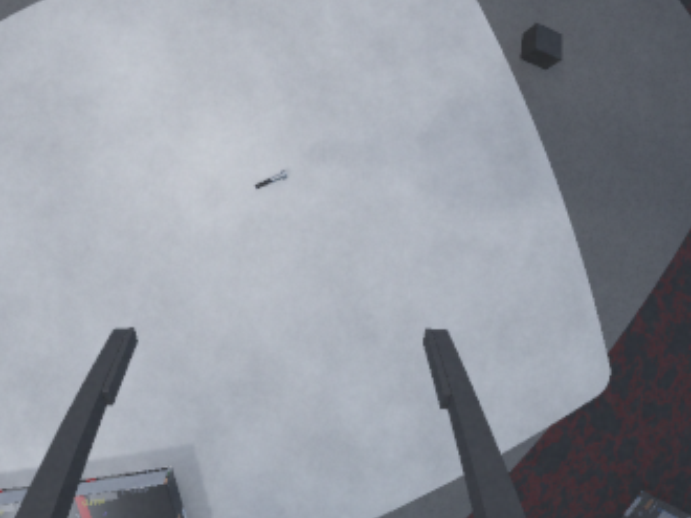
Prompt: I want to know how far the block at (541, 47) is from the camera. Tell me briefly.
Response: 33.8 cm.

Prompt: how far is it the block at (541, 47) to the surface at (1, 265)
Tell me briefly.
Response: Looks like 40.9 cm.

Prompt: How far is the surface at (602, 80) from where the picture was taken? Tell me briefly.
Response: Maybe 37.9 cm.

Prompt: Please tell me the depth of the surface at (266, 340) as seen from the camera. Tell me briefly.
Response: Close to 31.2 cm.

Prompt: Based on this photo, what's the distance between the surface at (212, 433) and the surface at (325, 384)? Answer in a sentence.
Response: I get 8.0 cm.

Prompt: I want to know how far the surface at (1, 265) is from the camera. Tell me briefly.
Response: About 27.5 cm.

